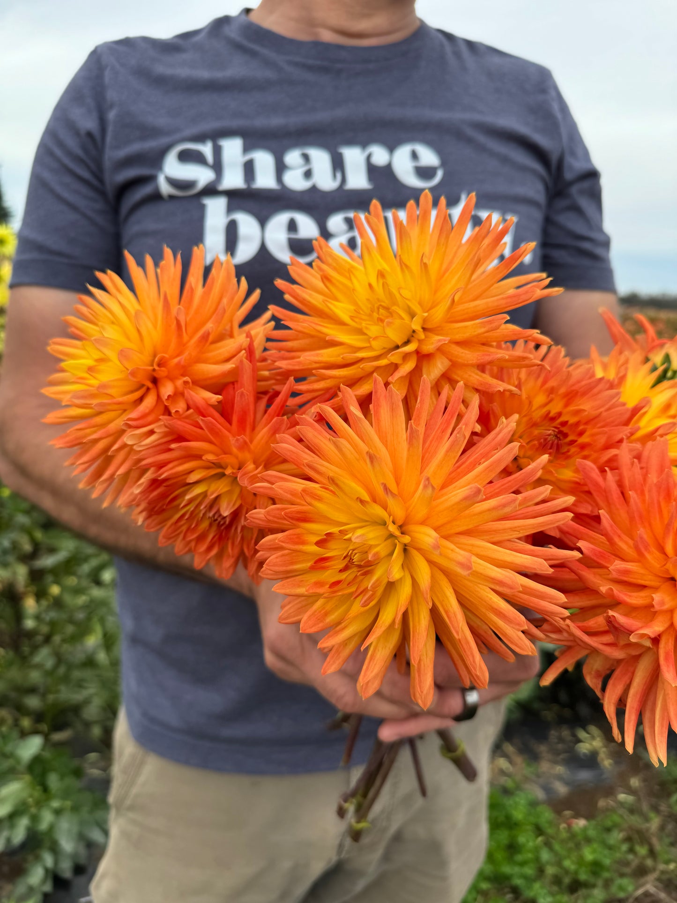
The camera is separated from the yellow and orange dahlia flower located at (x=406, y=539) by 0.467 m.
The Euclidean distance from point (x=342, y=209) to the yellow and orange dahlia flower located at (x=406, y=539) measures 0.573 m.
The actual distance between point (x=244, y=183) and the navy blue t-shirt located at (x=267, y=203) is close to 0.032 m.
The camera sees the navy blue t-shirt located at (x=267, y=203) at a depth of 0.946 m.
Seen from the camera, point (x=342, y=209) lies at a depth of 0.952 m.
